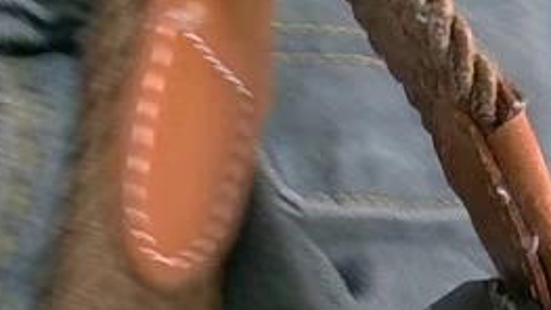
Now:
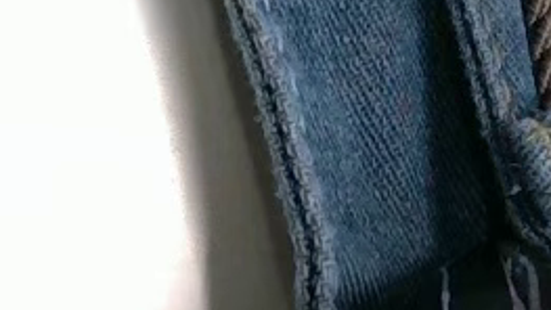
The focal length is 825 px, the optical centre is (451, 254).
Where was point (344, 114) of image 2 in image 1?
out of view
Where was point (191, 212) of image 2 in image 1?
out of view
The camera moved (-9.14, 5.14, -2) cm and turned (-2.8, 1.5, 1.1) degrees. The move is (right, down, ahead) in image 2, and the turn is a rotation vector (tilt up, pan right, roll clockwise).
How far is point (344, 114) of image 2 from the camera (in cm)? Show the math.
In image 1: out of view, so can't triangulate
Depth by eye ≈ 9.5 cm
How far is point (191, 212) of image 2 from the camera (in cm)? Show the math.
In image 1: out of view, so can't triangulate
Depth by eye ≈ 9.5 cm
